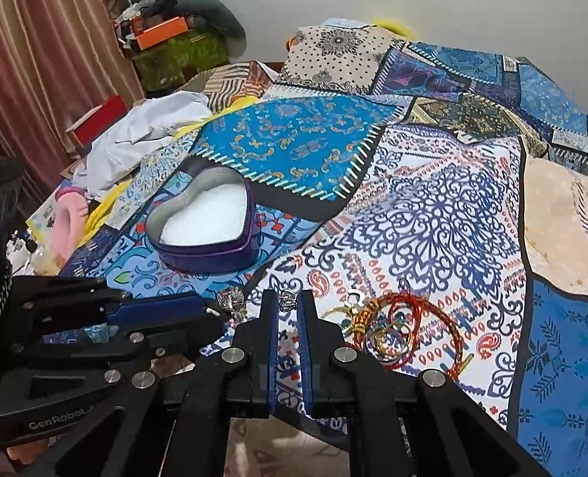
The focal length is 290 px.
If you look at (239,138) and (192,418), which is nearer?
(192,418)

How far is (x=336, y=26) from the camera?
54.4cm

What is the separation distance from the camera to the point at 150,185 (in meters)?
0.358

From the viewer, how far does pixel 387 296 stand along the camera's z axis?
0.154 meters

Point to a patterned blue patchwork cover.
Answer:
[430,210]

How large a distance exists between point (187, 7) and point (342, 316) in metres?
1.693

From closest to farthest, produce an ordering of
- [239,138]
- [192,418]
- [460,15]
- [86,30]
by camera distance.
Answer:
[192,418] < [239,138] < [460,15] < [86,30]

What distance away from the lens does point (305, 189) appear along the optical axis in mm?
278

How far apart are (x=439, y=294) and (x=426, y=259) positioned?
2.2cm

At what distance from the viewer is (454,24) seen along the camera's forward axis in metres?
0.882

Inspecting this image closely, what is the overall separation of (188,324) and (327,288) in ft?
0.263

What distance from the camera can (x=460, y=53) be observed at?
1.845 ft

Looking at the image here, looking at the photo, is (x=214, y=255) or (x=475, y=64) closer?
(x=214, y=255)

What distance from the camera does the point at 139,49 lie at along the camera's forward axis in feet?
3.866

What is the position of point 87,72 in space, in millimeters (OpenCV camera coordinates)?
(-1252, -1009, 1182)

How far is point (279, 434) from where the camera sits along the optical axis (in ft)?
0.338

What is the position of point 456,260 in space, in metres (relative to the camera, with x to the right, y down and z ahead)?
(0.099, 0.014, 0.153)

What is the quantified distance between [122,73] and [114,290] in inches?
73.27
